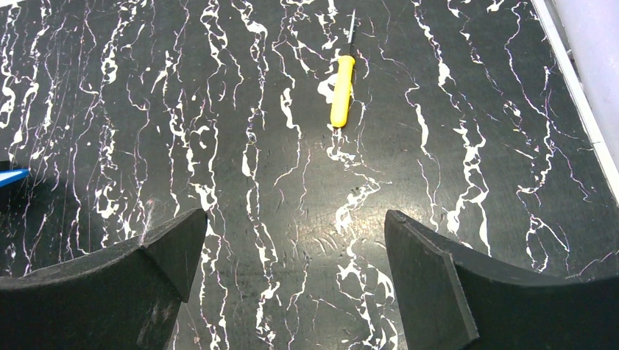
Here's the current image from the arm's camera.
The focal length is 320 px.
Distance, the spot at pixel (37, 122) to the spot at pixel (126, 159) in inches?
6.6in
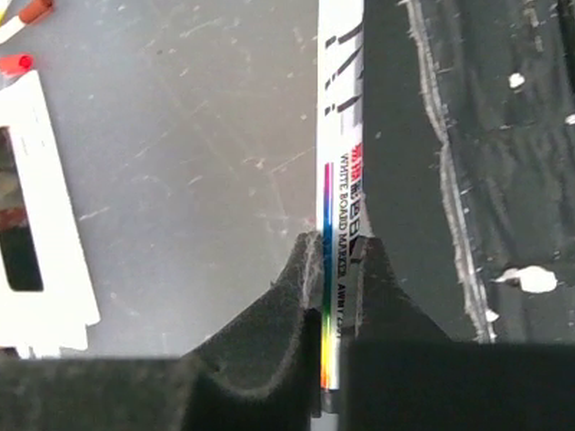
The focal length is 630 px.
Distance, the spot at pixel (324, 48) to the spot at pixel (397, 289) in inches?
2.3in
